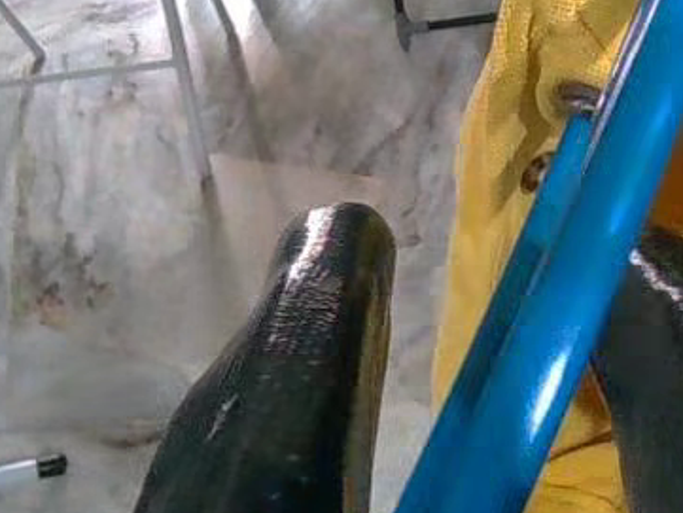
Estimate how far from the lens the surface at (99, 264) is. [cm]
Depth: 117 cm.
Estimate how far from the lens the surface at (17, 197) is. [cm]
Depth: 130 cm.
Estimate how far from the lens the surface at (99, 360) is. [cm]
Depth: 107 cm.
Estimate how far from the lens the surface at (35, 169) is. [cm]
Depth: 134 cm.
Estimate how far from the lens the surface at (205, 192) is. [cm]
Depth: 124 cm.
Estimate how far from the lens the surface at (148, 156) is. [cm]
Depth: 131 cm.
